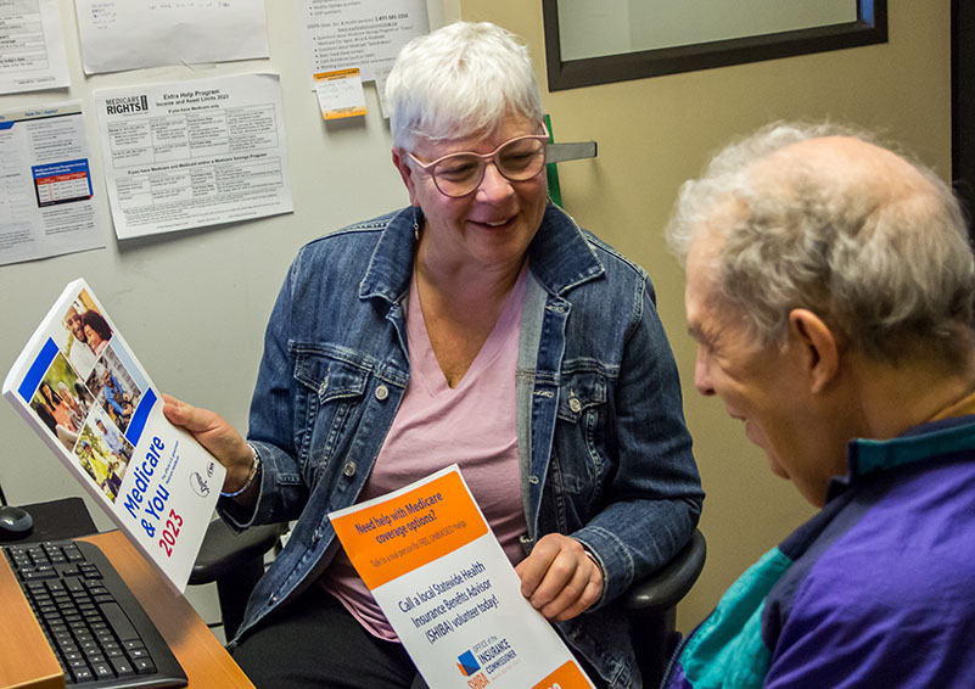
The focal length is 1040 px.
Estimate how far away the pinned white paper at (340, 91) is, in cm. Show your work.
Edges: (336, 70), (343, 118)
Actual span ≈ 9.3 cm
Span in the image = sqrt((343 - 336)^2 + (118 - 70)^2) = 49 px
Distance from the camera = focal length * actual span / span in the image = 1040 * 9.3 / 49 = 197.4 cm
